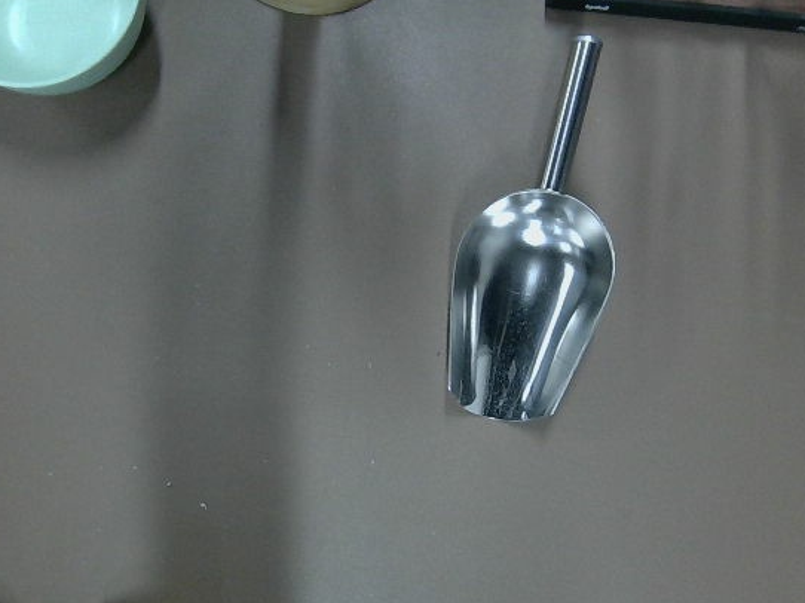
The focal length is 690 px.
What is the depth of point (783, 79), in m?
0.471
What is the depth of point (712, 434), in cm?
46.2
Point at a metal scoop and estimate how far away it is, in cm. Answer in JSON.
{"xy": [533, 266], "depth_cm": 43.3}
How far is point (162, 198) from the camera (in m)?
0.458
